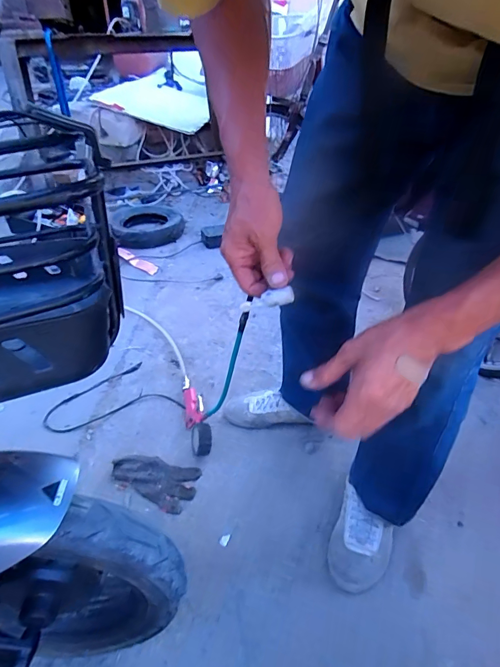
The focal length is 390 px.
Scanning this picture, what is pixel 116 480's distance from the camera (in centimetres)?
81.2

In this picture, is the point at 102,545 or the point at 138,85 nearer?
the point at 102,545

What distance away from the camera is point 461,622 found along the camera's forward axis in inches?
25.62

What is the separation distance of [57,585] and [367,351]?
19.08 inches

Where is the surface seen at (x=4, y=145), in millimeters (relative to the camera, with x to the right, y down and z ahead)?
(-1261, -964, 2002)

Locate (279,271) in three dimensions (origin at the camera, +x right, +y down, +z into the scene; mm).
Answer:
(33, -69, 435)

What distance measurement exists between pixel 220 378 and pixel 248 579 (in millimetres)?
480

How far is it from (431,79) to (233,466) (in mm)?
760

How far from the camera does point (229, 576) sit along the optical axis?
2.278 feet

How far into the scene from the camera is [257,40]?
1.329ft

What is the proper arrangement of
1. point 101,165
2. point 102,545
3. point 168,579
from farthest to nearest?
point 101,165 → point 168,579 → point 102,545

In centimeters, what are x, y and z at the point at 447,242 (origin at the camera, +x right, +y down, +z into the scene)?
(23.2, -10.7, 45.8)

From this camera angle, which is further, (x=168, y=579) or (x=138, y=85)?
(x=138, y=85)

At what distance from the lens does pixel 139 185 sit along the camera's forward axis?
1.915 metres

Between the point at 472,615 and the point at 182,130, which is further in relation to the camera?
the point at 182,130

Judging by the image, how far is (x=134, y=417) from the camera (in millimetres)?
944

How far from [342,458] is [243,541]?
0.284m

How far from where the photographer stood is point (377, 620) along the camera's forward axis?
0.656m

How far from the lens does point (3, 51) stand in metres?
1.383

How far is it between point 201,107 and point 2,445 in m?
1.946

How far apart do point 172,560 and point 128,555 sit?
6.6 cm

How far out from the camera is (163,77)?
2.172 metres

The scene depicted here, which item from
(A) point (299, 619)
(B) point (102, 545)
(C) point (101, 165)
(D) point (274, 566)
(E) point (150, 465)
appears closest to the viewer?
(B) point (102, 545)
